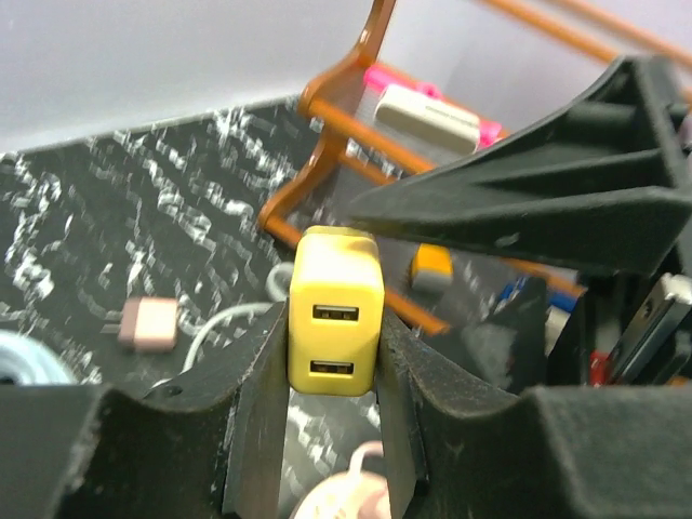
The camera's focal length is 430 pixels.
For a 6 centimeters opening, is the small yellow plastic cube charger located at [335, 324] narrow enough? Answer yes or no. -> Yes
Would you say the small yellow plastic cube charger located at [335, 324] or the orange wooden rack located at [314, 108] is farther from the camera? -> The orange wooden rack
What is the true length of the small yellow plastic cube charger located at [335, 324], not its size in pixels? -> 5.4 centimeters
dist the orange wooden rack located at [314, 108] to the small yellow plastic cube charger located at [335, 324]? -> 33.2 centimeters
